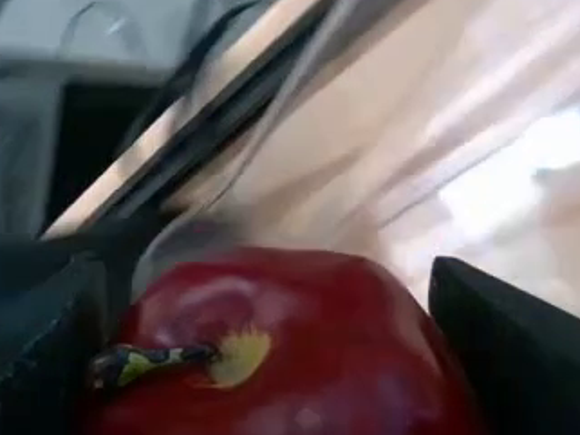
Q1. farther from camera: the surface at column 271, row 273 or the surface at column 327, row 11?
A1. the surface at column 327, row 11

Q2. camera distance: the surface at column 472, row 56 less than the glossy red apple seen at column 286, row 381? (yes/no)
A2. no

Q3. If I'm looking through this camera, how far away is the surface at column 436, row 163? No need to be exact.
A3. 11 inches

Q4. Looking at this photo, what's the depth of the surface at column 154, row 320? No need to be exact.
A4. 3 inches

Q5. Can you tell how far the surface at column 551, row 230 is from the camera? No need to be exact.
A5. 10 inches

